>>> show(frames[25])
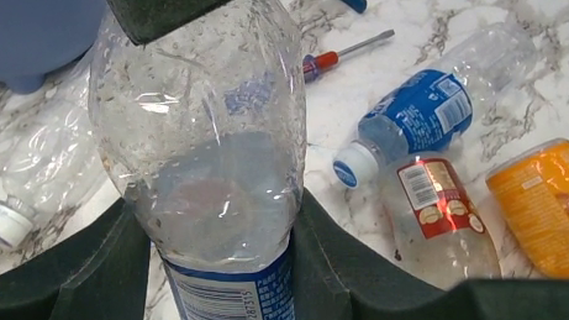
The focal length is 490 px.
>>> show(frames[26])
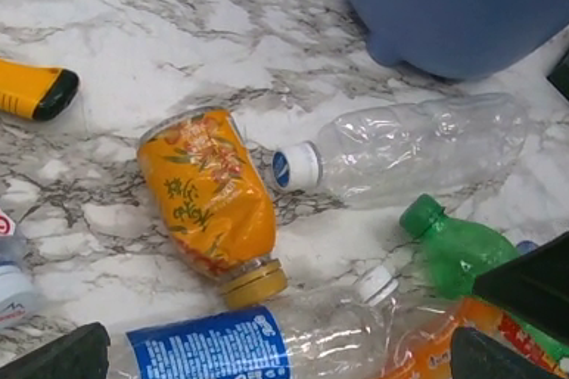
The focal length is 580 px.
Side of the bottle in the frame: right.
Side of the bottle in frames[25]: right.
